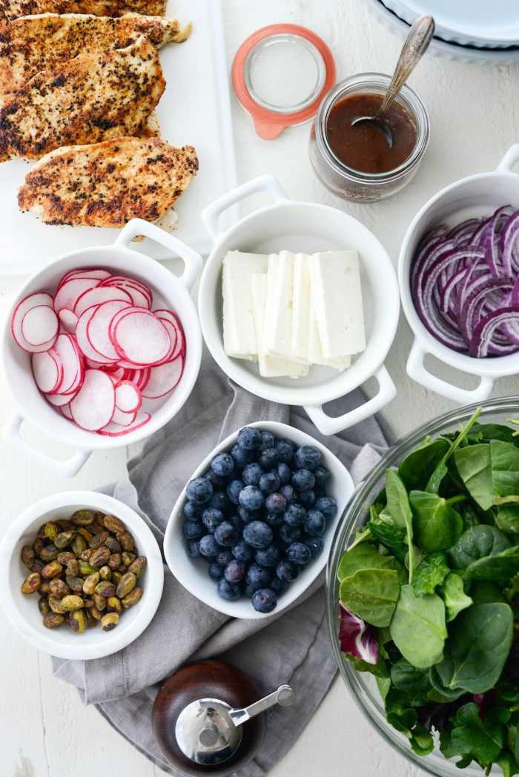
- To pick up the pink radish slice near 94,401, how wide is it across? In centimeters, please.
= 2.4
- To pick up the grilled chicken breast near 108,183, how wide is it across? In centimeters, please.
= 5.1
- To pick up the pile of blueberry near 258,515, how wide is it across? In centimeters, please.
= 8.1
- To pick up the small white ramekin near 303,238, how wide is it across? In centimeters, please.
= 11.9
